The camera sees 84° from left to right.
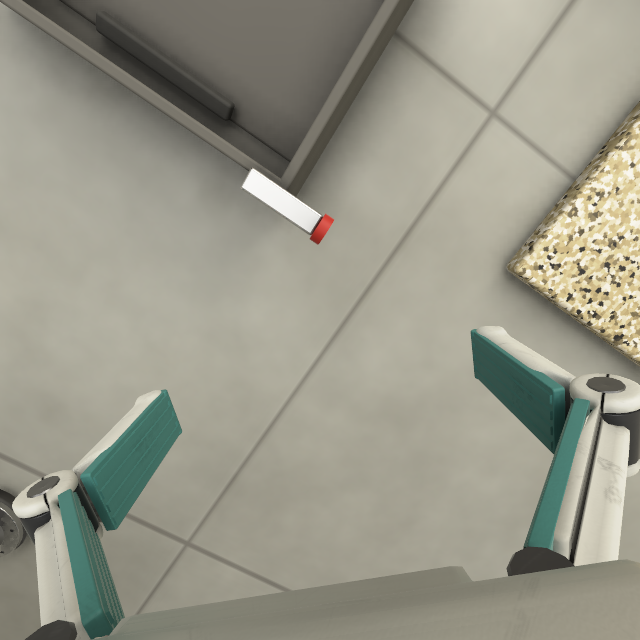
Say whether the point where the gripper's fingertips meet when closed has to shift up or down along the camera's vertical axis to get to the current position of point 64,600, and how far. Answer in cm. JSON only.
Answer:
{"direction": "down", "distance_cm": 2.9}

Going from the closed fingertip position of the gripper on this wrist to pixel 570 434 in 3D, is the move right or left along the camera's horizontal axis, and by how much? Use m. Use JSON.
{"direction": "right", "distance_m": 0.062}

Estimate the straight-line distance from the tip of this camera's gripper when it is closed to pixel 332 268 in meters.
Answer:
0.206

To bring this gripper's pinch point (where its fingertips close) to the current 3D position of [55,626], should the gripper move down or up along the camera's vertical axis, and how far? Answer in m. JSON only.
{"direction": "down", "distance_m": 0.017}

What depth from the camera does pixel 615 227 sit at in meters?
0.323

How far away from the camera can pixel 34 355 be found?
387 mm

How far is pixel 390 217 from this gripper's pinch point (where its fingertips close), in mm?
227

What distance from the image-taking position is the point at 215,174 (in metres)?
0.333

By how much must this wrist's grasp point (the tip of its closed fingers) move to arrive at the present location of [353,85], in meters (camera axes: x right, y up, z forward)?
(0.023, 0.191, 0.074)

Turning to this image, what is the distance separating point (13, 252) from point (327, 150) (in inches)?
12.86

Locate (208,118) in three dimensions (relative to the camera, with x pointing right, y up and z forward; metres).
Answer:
(-0.098, 0.177, 0.312)

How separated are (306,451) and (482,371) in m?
0.312

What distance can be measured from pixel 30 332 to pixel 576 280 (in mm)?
557

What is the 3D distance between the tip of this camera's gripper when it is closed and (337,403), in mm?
244

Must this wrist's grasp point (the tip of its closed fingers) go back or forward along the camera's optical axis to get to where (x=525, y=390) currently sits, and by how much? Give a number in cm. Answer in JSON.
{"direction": "back", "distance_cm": 4.8}

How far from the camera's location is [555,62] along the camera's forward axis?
12.05 inches

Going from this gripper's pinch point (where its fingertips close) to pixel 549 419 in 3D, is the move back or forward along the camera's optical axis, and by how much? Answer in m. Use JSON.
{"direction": "back", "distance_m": 0.058}

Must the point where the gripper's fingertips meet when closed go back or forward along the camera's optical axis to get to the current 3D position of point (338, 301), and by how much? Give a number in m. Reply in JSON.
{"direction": "forward", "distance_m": 0.199}

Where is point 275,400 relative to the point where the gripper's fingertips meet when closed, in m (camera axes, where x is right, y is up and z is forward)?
(-0.051, -0.062, 0.233)

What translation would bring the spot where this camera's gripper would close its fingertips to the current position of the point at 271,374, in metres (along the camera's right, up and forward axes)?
(-0.054, -0.031, 0.224)
